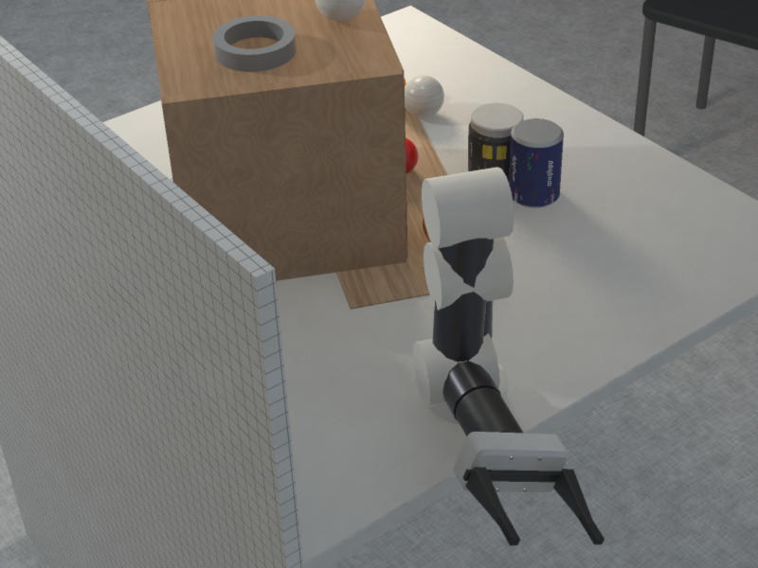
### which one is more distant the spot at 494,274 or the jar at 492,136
For the spot at 494,274 versus the jar at 492,136, the deeper object is the jar at 492,136.

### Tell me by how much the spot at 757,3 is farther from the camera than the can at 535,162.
The spot at 757,3 is farther from the camera than the can at 535,162 by 123 cm.

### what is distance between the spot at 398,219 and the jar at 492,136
The Euclidean distance from the spot at 398,219 to the jar at 492,136 measures 23 cm.

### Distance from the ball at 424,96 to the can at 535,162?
The real-world distance between the can at 535,162 and the ball at 424,96 is approximately 28 cm.

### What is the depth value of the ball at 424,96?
The distance between the lens and the ball at 424,96 is 211 cm.

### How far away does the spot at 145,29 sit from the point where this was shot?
From where the picture was taken, the spot at 145,29 is about 411 cm away.

